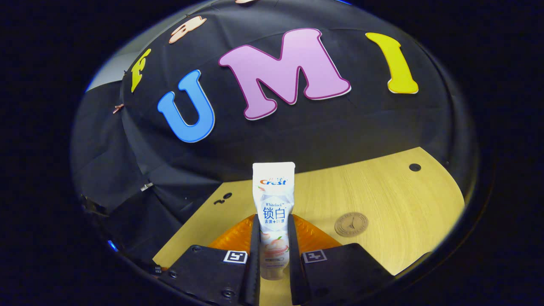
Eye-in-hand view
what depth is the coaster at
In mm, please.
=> Around 260 mm
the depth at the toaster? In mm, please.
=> I don't see the toaster anywhere in the frame.
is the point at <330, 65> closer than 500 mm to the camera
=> Yes
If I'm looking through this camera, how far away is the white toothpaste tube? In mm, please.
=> Around 129 mm
